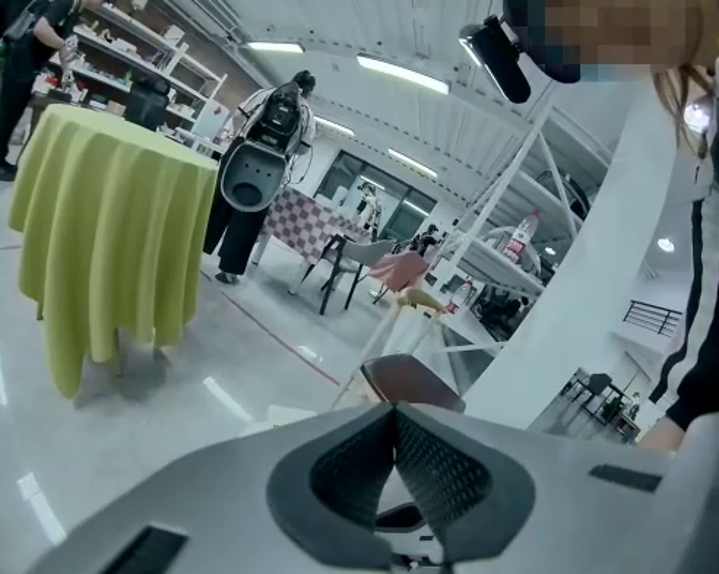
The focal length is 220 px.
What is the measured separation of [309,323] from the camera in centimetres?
158.8

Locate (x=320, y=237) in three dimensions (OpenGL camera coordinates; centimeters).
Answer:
(-30.1, 38.3, -168.9)

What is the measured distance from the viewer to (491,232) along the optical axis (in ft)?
4.110

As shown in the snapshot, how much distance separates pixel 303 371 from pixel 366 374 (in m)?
0.592

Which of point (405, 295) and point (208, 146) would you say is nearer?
point (405, 295)

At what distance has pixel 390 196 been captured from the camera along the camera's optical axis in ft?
15.901

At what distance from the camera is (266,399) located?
0.844 meters

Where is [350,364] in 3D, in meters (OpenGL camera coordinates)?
(-0.068, -0.503, -1.387)

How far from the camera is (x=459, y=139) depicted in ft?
10.078

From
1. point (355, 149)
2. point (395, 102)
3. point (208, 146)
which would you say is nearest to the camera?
point (208, 146)

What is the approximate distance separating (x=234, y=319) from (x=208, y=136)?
404.8 cm

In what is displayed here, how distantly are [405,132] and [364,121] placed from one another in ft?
3.163

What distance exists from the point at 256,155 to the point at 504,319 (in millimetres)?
4430

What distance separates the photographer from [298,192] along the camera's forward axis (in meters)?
1.765

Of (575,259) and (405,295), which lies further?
(575,259)

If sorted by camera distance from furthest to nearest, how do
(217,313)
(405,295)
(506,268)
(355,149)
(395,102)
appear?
(355,149)
(395,102)
(217,313)
(506,268)
(405,295)

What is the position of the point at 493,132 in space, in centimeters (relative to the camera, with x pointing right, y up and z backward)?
(178.4, 220.2, -237.0)

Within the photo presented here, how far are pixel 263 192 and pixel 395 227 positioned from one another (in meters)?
4.019

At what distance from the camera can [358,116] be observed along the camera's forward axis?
13.769ft

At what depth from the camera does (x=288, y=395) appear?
3.044ft

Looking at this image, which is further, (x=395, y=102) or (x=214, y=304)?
(x=395, y=102)

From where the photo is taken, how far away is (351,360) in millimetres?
1438

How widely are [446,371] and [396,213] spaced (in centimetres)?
399.9
